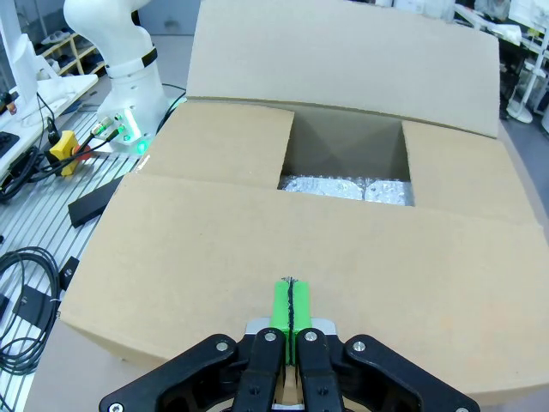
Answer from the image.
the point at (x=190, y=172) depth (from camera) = 0.236 m
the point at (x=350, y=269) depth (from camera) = 0.173 m
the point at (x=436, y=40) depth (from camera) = 0.241 m
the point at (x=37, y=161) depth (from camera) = 0.583 m
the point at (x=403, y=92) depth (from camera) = 0.273 m
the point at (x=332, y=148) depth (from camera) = 0.328 m
